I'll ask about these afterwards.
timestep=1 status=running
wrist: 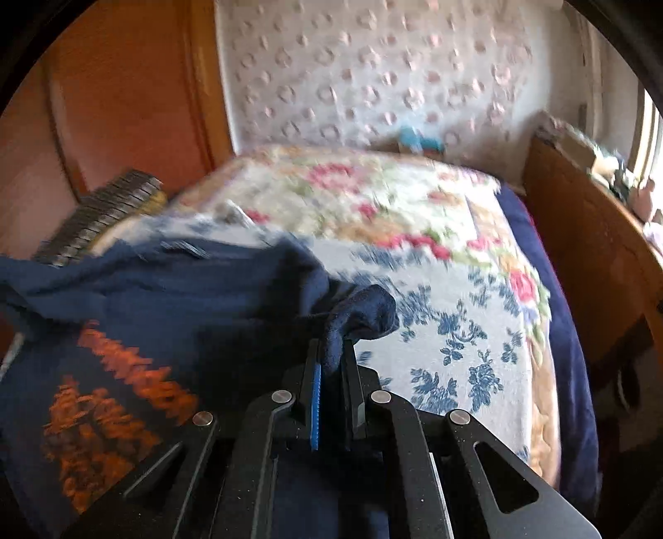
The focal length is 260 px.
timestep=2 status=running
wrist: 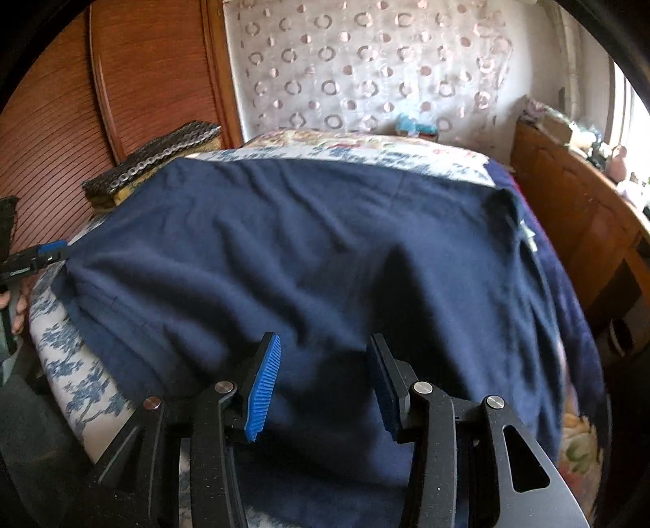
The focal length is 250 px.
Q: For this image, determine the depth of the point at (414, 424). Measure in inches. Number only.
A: 2.5
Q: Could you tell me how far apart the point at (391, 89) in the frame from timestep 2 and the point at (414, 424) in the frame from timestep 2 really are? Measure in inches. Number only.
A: 81.9
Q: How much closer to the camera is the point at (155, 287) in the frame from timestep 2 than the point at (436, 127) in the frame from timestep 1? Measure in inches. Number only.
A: 49.8
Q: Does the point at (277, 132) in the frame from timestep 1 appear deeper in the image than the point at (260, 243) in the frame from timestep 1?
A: yes
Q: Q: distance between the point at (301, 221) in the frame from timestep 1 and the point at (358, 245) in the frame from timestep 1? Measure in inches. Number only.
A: 20.0
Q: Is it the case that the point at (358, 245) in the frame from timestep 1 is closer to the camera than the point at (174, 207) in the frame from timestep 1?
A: yes
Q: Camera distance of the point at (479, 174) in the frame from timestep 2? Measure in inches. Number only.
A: 36.0
